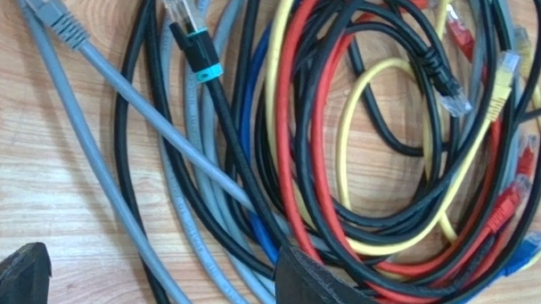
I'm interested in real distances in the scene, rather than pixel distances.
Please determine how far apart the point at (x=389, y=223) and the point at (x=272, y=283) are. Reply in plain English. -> About 76 mm.
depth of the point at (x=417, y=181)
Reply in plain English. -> About 399 mm from the camera.
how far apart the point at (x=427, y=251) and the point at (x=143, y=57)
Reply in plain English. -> Around 227 mm.
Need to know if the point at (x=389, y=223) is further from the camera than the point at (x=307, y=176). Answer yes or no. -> Yes.
